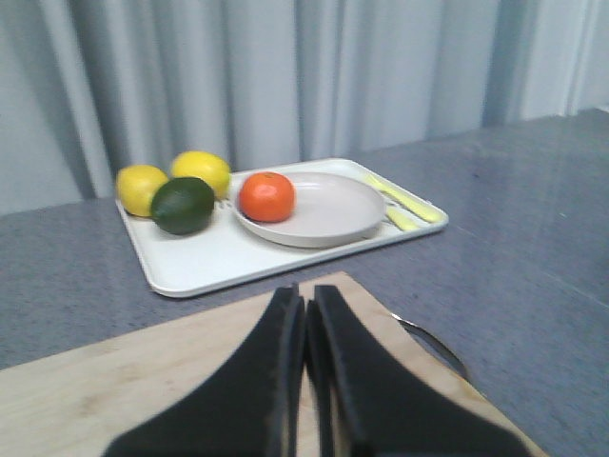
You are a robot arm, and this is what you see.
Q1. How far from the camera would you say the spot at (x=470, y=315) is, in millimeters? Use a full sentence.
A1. From the lens, the spot at (x=470, y=315) is about 440 mm away.

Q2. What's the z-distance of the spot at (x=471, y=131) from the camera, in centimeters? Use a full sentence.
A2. From where the picture was taken, the spot at (x=471, y=131) is about 101.5 cm away.

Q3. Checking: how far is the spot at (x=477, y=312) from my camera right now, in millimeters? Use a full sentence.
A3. The z-distance from the camera to the spot at (x=477, y=312) is 444 mm.

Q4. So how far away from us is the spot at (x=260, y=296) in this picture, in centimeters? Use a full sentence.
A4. Looking through the camera, the spot at (x=260, y=296) is about 43.4 cm away.

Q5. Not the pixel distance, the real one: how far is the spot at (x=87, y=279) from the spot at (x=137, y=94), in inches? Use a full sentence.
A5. A straight line from the spot at (x=87, y=279) to the spot at (x=137, y=94) would be 11.1 in long.

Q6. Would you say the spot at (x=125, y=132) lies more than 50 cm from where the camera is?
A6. yes

